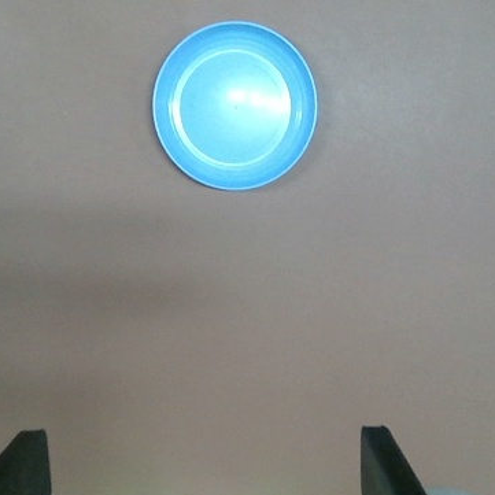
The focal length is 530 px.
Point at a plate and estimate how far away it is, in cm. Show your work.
Position in the image: (235, 91)
Edges: (234, 21), (234, 189)
Size in the image = 189 - 21 = 168 px
Physical size: about 20.1 cm
Depth = focal length * physical size / size in the image = 530 * 20.1 / 168 = 63.4 cm
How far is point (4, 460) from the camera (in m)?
0.13
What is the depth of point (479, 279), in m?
0.71
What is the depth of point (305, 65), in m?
0.64
